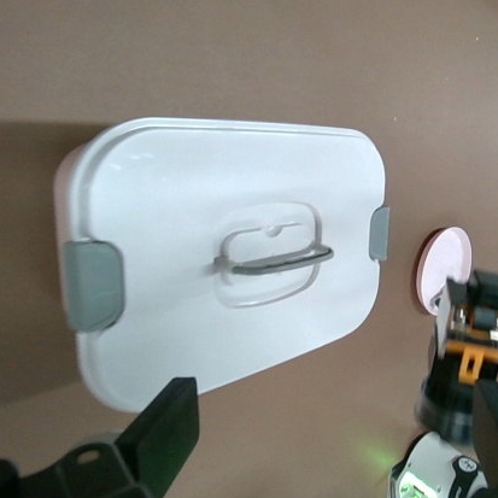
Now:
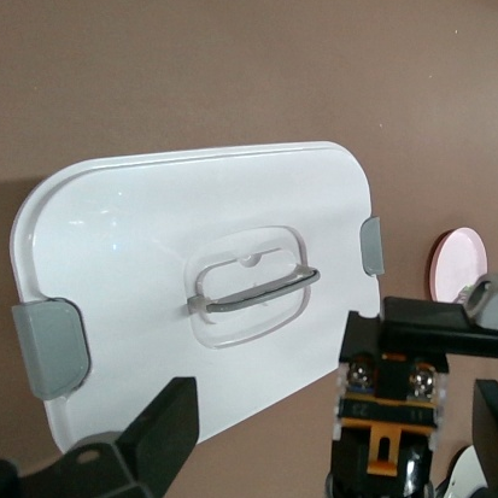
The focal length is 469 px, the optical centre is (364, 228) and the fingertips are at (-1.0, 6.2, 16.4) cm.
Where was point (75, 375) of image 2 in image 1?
[109, 315]
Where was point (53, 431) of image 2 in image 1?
[82, 363]
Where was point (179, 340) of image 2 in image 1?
[201, 296]
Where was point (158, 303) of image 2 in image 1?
[189, 259]
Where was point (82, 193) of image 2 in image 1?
[137, 148]
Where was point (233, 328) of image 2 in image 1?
[249, 291]
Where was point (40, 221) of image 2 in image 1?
[99, 168]
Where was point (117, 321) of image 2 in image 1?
[152, 270]
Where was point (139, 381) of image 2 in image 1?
[163, 328]
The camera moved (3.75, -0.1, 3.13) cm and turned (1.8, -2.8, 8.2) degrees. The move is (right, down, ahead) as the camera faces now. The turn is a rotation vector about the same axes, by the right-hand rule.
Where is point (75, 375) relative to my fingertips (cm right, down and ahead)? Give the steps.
Same point in image 1: (109, 315)
Lens distortion: small
Corrected for the turn = (109, 315) rotated by (-1.8, 2.8, -8.2) degrees = (152, 361)
Parallax in x = 152 - 75 = 77 px
Pixels from centre = 152 - 364 = -212 px
Depth = (focal length * move right - pixels from centre * move ahead) / parallax = (469 * 3.75 - (-212) * 3.13) / 77 = (1758.75 - (-663.56)) / 77 = 2422.31 / 77 = 31.5 cm
Right of the camera ~ -19.7 cm
Down from the camera ~ 10.0 cm
Offset = (right, down, depth) - fingertips = (-19.7, 10.0, 31.5) - (-1.0, 6.2, 16.4) = (-18.7, 3.8, 15.1) cm
Between the fingers? no
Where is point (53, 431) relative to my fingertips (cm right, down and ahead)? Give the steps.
Same point in image 1: (82, 363)
Lens distortion: small
Corrected for the turn = (82, 363) rotated by (-1.8, 2.8, -8.2) degrees = (132, 412)
Parallax in x = 132 - 53 = 79 px
Pixels from centre = 132 - 364 = -232 px
Depth = (focal length * move right - pixels from centre * move ahead) / parallax = (469 * 3.75 - (-232) * 3.13) / 79 = (1758.75 - (-726.16)) / 79 = 2484.91 / 79 = 31.5 cm
Right of the camera ~ -21.1 cm
Down from the camera ~ 13.8 cm
Offset = (right, down, depth) - fingertips = (-21.1, 13.8, 31.5) - (-1.0, 6.2, 16.4) = (-20.1, 7.6, 15.1) cm
Between the fingers? no
